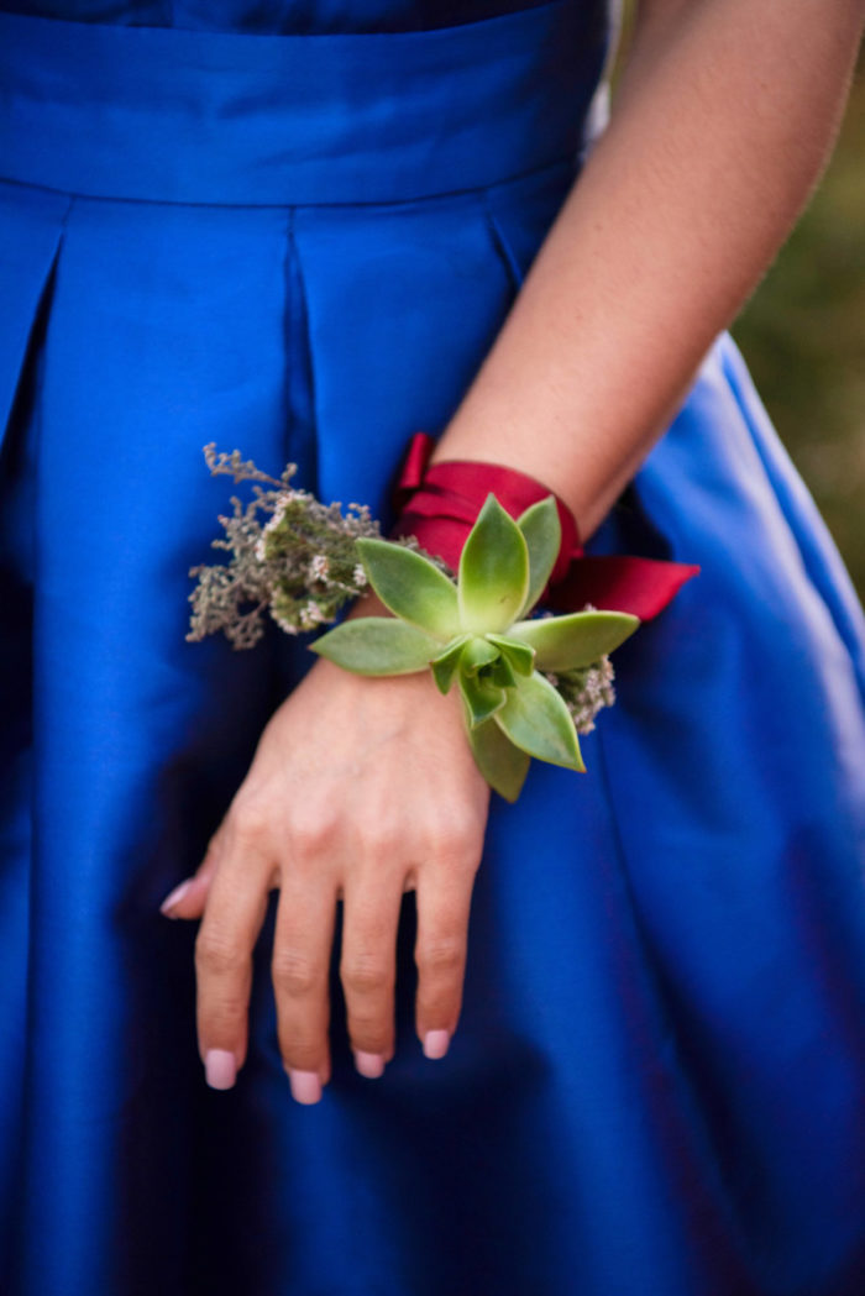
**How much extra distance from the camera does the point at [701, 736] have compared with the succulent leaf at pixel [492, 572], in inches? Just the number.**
4.6

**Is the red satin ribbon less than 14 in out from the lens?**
nope

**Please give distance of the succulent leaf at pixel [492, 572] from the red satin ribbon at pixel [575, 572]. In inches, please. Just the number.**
3.5

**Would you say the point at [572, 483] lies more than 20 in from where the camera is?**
yep

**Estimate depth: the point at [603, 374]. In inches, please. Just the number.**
24.7

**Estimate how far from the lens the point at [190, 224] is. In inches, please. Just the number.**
25.6

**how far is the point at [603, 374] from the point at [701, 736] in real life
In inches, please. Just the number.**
5.9

